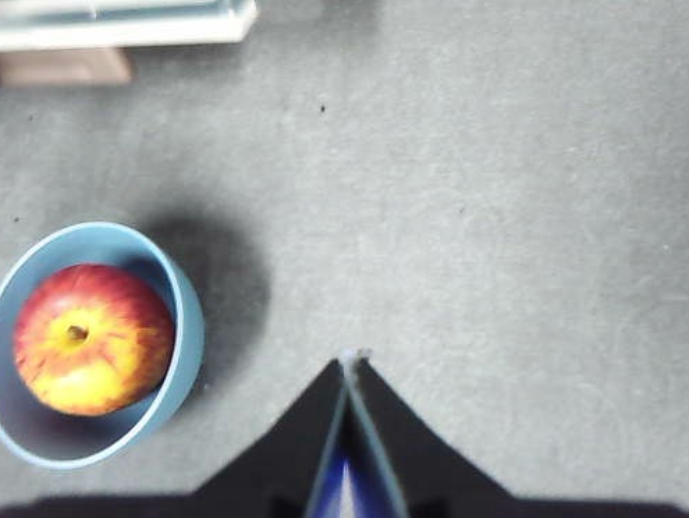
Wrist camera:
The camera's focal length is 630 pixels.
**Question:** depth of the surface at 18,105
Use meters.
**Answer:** 0.443 meters

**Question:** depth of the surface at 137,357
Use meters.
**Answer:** 0.308 meters

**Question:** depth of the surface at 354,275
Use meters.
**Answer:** 0.336 meters

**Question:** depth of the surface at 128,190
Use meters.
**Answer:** 0.396 meters

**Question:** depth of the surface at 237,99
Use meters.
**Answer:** 0.385 meters

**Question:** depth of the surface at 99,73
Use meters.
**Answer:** 0.297 meters

